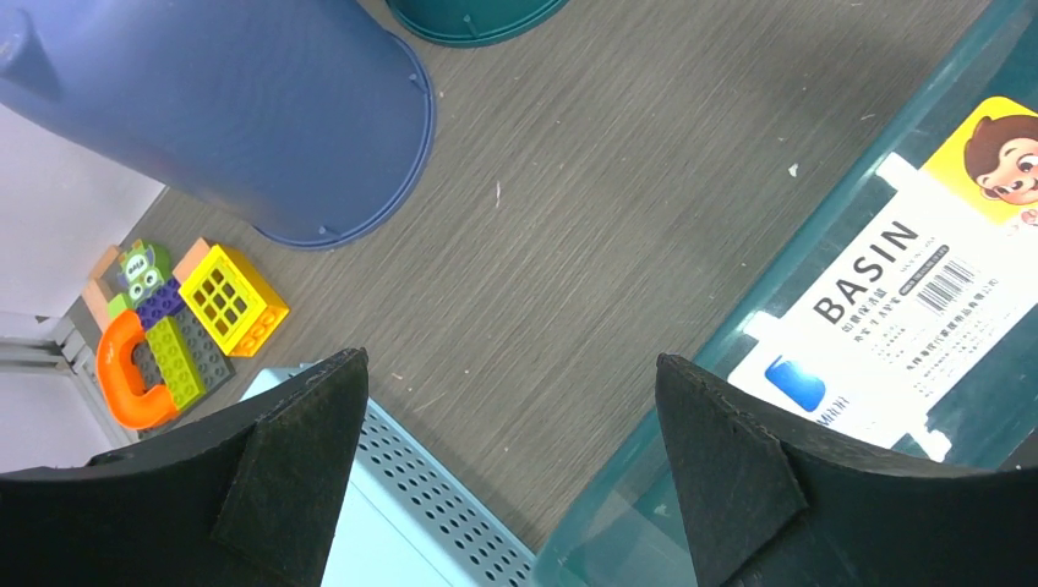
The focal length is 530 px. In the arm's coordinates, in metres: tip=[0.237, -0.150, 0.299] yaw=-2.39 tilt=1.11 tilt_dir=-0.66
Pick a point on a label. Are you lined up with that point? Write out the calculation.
Label: pixel (924, 292)
Where the gripper would land if it went straight down: (622, 395)
Gap right in the image ≈ 0.120 m
Gap up in the image ≈ 0.022 m
Image right, in the arm's axes = (cos(yaw), sin(yaw)) = (cos(-2.39), sin(-2.39)) = (-0.731, -0.683)
Image up, in the arm's axes = (-sin(yaw), cos(yaw)) = (0.683, -0.731)
Move = gap right · image right + gap up · image up = 0.120 · (-0.731, -0.683) + 0.022 · (0.683, -0.731) = (-0.073, -0.098) m
New position = tip + move = (0.237, -0.150) + (-0.073, -0.098) = (0.164, -0.248) m
Distance to move = √((-0.073)² + (-0.098)²) = 0.122 m
Lined up (within 0.02 m)? 0.122 ≥ 0.02, so no
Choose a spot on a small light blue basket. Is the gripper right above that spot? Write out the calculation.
Small light blue basket: pixel (420, 537)
Where the gripper would land if it went straight down: (622, 395)
Gap right in the image ≈ -0.130 m
Gap up in the image ≈ -0.097 m
Image right, in the arm's axes = (cos(yaw), sin(yaw)) = (cos(-2.39), sin(-2.39)) = (-0.731, -0.683)
Image up, in the arm's axes = (-sin(yaw), cos(yaw)) = (0.683, -0.731)
Move = gap right · image right + gap up · image up = -0.130 · (-0.731, -0.683) + (-0.097) · (0.683, -0.731) = (0.029, 0.160) m
New position = tip + move = (0.237, -0.150) + (0.029, 0.160) = (0.266, 0.010) m
Distance to move = √(0.029² + 0.160²) = 0.163 m
Lined up (within 0.02 m)? 0.163 ≥ 0.02, so no
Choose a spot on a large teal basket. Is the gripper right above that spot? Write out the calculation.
Large teal basket: pixel (459, 23)
Where the gripper would land if it went straight down: (622, 395)
Gap right in the image ≈ -0.130 m
Gap up in the image ≈ 0.336 m
Image right, in the arm's axes = (cos(yaw), sin(yaw)) = (cos(-2.39), sin(-2.39)) = (-0.731, -0.683)
Image up, in the arm's axes = (-sin(yaw), cos(yaw)) = (0.683, -0.731)
Move = gap right · image right + gap up · image up = -0.130 · (-0.731, -0.683) + 0.336 · (0.683, -0.731) = (0.325, -0.157) m
New position = tip + move = (0.237, -0.150) + (0.325, -0.157) = (0.562, -0.307) m
Distance to move = √(0.325² + (-0.157)²) = 0.361 m
Lined up (within 0.02 m)? 0.361 ≥ 0.02, so no
